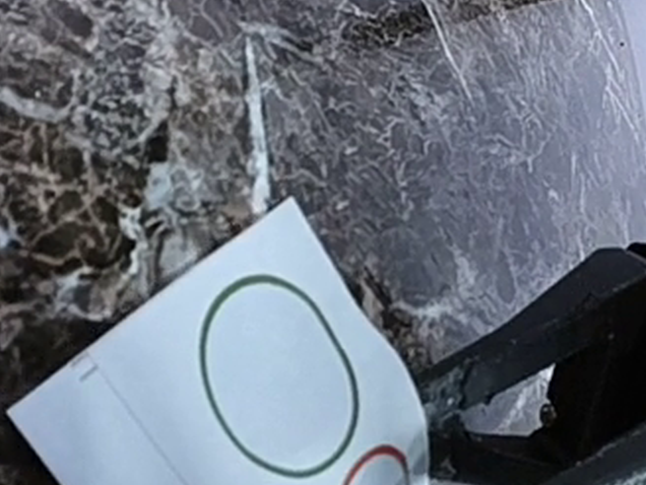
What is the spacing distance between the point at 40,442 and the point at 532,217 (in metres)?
0.204

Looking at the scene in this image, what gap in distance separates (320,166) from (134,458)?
0.069 metres

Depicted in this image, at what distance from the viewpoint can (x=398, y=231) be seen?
0.503 ft

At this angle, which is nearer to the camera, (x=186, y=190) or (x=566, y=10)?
(x=186, y=190)

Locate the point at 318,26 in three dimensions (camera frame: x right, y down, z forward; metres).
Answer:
(-0.001, -0.045, 0.138)

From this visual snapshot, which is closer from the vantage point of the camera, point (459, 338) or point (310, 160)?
point (310, 160)

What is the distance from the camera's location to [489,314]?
0.636ft

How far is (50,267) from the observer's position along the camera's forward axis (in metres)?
0.079

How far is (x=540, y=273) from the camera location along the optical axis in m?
0.243

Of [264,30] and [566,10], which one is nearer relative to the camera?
[264,30]

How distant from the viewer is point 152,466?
85 mm

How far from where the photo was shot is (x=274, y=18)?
12.5 cm

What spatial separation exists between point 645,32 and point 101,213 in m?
0.786

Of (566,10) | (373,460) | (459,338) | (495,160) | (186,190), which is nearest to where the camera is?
(186,190)

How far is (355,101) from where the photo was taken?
0.146m

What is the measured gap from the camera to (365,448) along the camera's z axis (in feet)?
0.393

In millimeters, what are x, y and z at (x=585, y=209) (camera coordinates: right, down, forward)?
(132, -18, 323)

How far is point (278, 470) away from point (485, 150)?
0.453 ft

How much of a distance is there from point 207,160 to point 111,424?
0.145ft

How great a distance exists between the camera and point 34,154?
79 millimetres

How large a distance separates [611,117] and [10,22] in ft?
1.418

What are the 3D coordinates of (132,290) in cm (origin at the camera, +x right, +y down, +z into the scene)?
(-2.6, 0.6, 9.0)

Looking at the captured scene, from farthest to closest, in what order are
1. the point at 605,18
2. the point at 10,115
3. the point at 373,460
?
1. the point at 605,18
2. the point at 373,460
3. the point at 10,115
